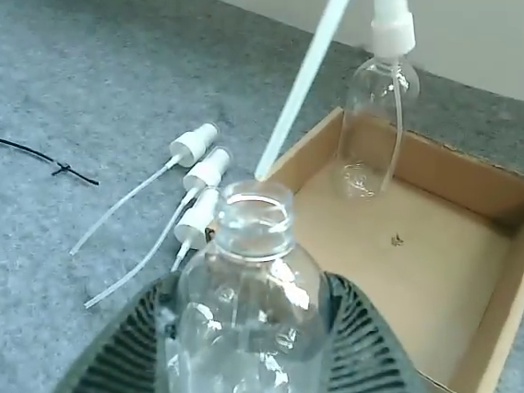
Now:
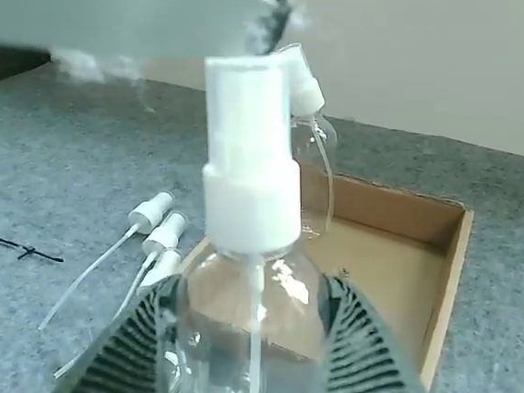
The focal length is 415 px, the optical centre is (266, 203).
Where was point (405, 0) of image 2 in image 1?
out of view
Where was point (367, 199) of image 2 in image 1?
[435, 163]
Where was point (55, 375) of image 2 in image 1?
[85, 306]
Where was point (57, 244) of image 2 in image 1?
[93, 164]
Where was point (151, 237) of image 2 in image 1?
[193, 172]
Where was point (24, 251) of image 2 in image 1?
[58, 167]
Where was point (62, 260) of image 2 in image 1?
[97, 183]
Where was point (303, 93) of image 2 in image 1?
[393, 29]
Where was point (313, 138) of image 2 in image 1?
[391, 86]
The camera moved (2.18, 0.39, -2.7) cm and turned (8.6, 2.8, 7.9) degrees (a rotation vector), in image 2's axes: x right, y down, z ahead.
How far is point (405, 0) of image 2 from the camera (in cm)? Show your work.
In image 1: out of view, so can't triangulate
Depth ≈ 38.3 cm
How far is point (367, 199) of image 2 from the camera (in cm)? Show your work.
In image 1: (435, 163)
Lens distortion: small
Without the rotation = (435, 163) rotated by (-8.6, -2.8, -7.9) degrees = (408, 205)
Shift in x = 408 - 367 = 41 px
Pixels from centre = 408 - 266 = 142 px
Depth = (focal length * move right - pixels from centre * move ahead) / shift = (415 * 2.18 - 142 * (-2.7)) / 41 = (904.7 - (-383.4)) / 41 = 1288.1 / 41 = 31.4 cm
